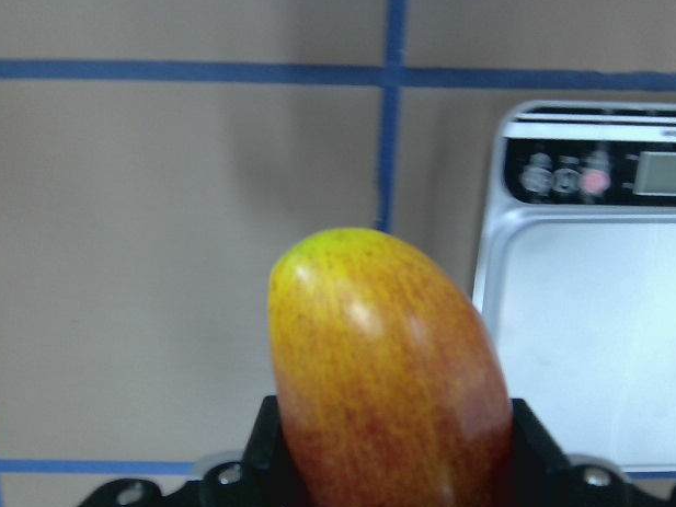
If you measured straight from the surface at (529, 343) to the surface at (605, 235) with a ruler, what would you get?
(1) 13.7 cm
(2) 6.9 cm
(2) 6.9 cm

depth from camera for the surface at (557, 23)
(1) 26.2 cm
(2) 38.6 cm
(1) 26.2 cm

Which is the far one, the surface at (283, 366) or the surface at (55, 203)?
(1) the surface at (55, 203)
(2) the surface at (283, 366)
(1) the surface at (55, 203)

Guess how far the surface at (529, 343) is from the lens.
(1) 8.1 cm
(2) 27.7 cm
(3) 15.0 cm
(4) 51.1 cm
(2) 27.7 cm

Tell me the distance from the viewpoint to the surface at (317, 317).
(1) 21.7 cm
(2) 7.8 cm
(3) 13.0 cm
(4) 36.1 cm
(3) 13.0 cm

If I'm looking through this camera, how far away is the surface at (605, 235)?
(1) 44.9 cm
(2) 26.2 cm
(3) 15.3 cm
(2) 26.2 cm

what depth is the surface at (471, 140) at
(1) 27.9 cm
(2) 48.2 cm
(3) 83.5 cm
(1) 27.9 cm

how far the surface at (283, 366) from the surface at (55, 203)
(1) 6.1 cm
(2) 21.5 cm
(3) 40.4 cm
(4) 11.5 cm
(2) 21.5 cm

